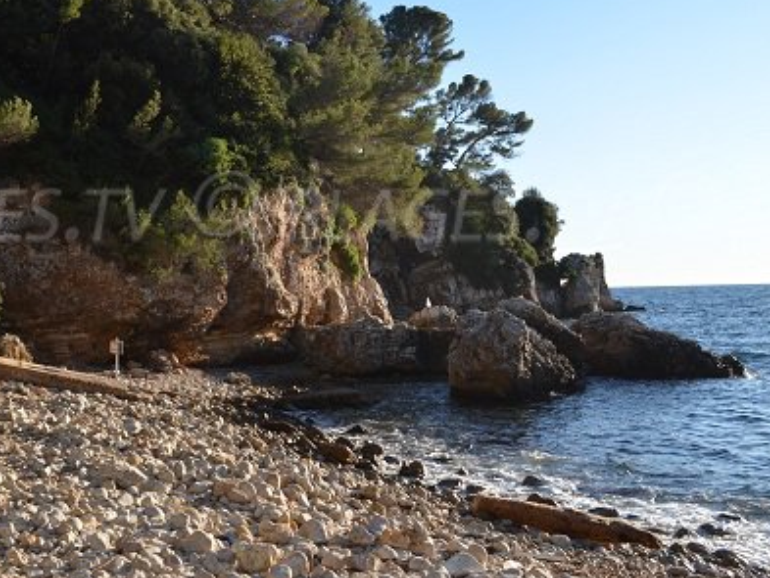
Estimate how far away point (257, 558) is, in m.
6.312
